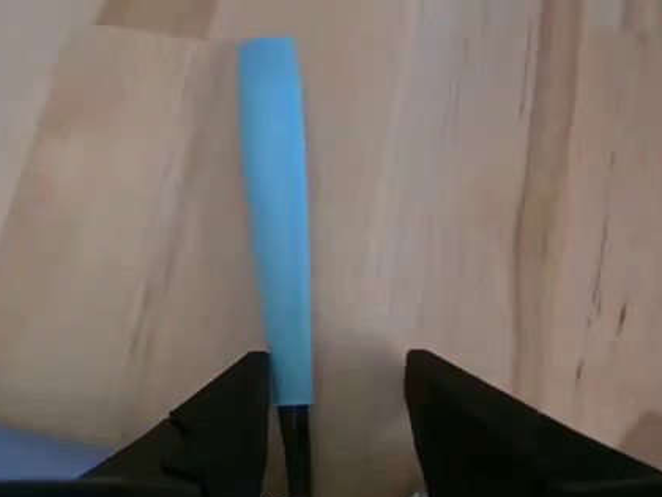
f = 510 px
How wide does the light blue handle @ (273, 133) measure, in inches? Leave out the unit.
Answer:
0.5
The light blue handle @ (273, 133) — real length, in inches? Leave out the unit.
Answer:
3.3
The light blue handle @ (273, 133) — depth, in inches? Leave out the unit.
Answer:
4.4
